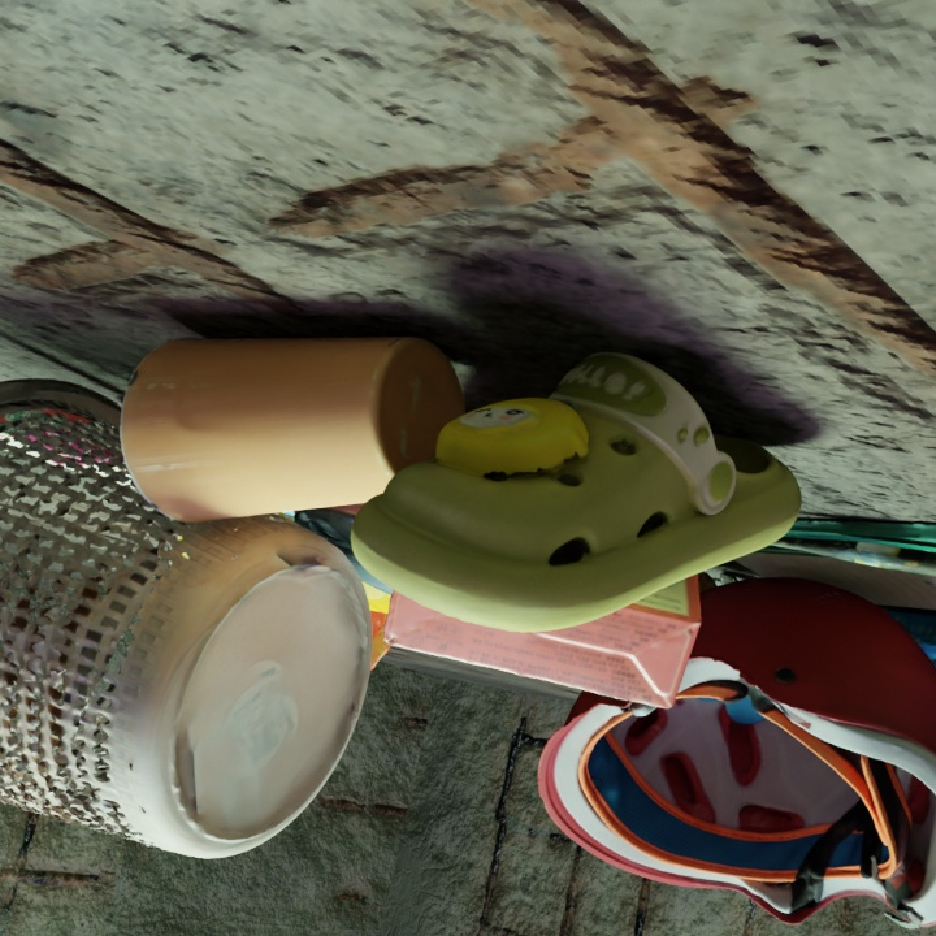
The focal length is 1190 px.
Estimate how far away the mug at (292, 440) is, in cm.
47.0
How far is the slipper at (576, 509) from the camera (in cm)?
41.9
